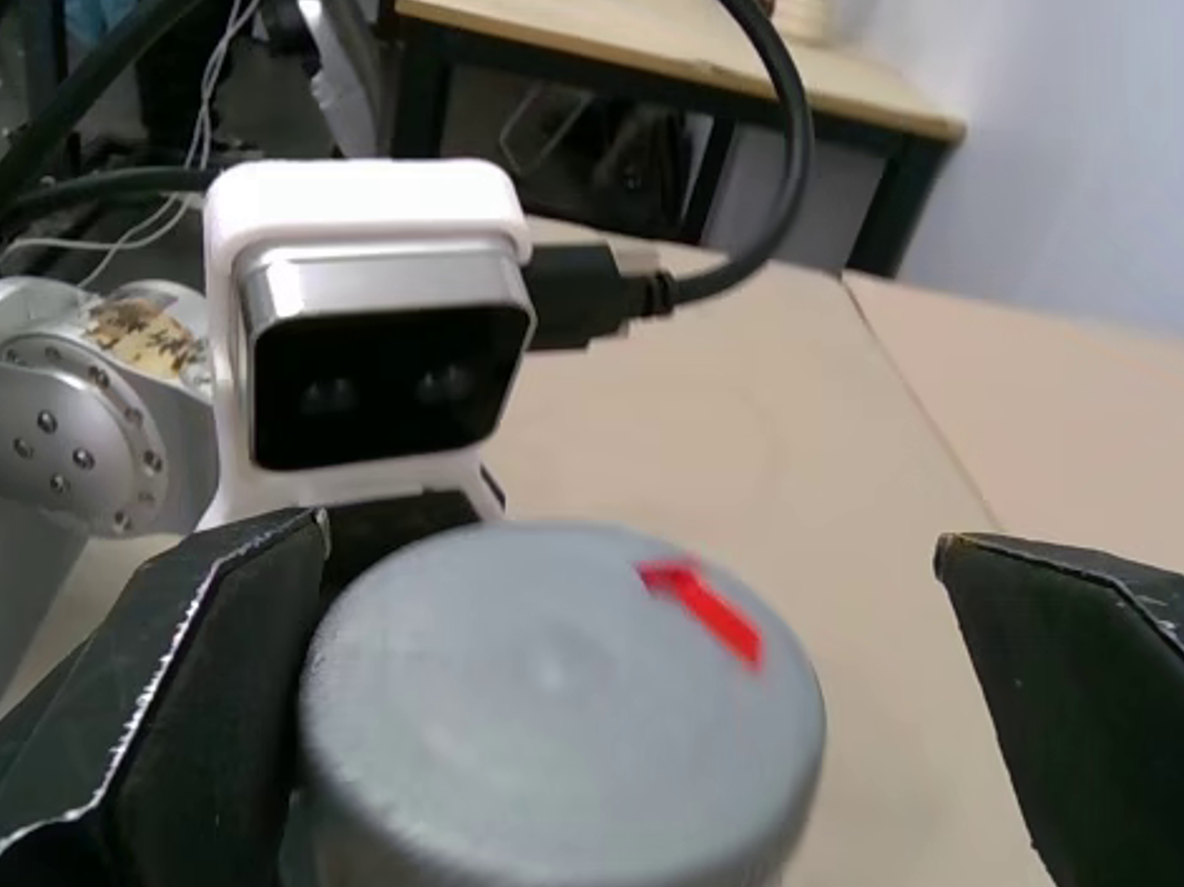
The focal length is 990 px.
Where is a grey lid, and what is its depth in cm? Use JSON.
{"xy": [549, 762], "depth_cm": 8.4}
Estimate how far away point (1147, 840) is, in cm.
7.0
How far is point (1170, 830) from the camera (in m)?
0.07
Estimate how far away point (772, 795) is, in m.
0.08
